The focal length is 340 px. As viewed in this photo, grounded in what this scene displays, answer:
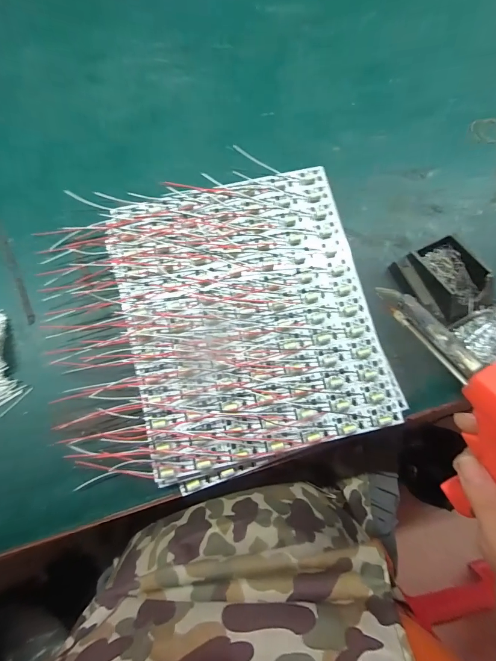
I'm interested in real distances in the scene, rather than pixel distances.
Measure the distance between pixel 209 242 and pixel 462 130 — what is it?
35.0cm

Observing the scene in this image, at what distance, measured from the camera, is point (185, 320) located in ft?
1.146

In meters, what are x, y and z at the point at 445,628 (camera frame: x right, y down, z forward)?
(0.478, 0.720, 0.816)

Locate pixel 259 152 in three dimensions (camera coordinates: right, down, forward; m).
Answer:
(0.014, -0.218, 0.414)

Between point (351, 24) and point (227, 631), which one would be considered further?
point (351, 24)

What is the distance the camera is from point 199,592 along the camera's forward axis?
28.3 cm

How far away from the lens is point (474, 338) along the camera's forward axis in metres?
0.348

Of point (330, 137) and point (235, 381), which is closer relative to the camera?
point (235, 381)

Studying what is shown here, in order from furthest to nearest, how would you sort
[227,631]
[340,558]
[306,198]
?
[306,198]
[340,558]
[227,631]

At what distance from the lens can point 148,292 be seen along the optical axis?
35.6cm

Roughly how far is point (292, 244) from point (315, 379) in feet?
0.478

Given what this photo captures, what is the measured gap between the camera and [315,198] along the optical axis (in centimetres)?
38.0

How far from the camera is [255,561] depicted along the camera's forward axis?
0.280m

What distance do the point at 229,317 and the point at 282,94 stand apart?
311 mm

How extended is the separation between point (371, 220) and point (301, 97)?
0.192 m

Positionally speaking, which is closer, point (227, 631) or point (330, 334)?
point (227, 631)

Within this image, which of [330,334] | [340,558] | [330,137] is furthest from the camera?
[330,137]

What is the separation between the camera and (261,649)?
22.2 centimetres

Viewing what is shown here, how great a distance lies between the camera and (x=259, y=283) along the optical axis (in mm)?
355

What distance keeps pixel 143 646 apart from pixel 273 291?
0.966 feet

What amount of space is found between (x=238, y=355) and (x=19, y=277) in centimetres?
27.0

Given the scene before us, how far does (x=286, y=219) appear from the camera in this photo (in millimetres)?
374

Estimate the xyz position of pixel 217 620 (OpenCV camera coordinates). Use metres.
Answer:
(-0.021, 0.204, 0.238)
